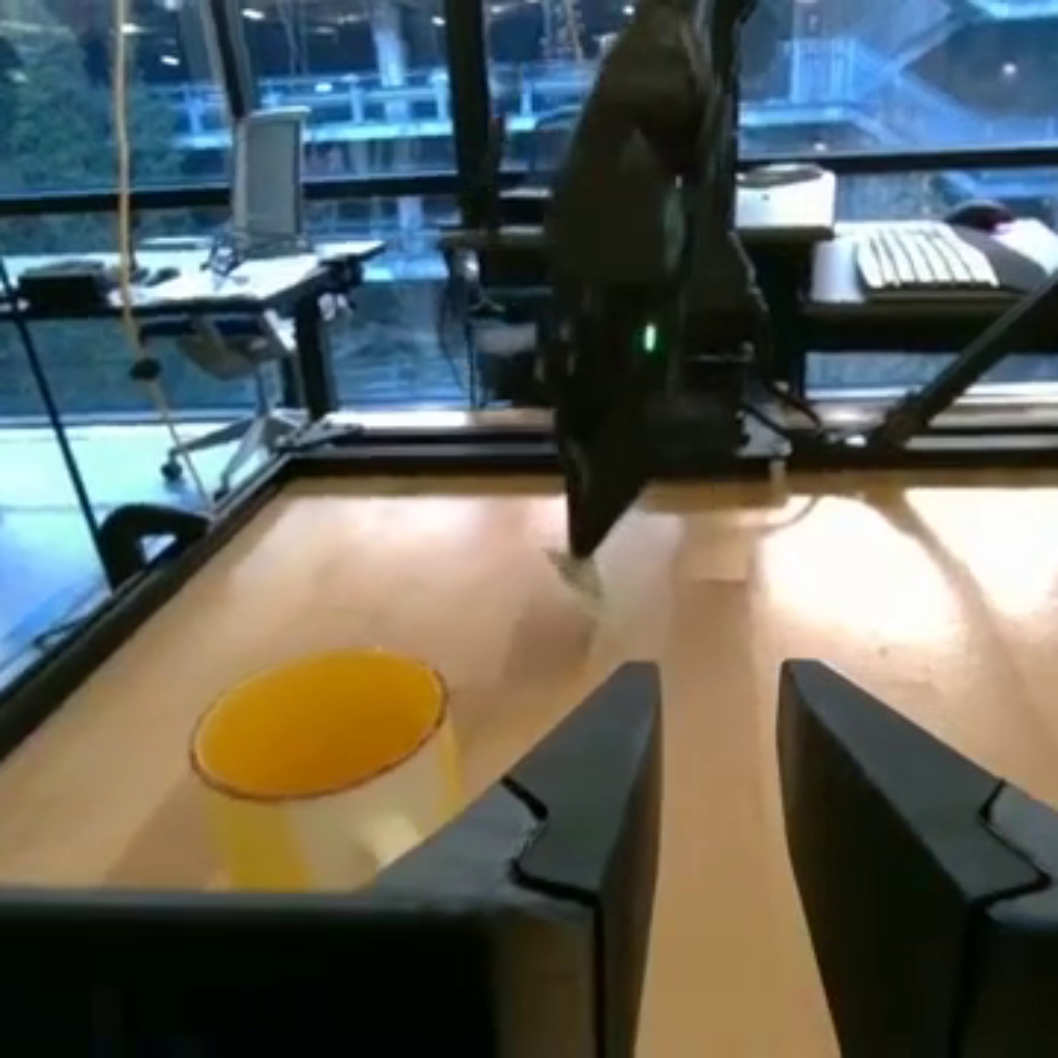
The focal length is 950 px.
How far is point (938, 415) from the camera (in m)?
0.83
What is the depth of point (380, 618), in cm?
59.5
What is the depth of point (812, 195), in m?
1.26
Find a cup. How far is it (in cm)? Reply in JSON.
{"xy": [321, 739], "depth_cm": 35.4}
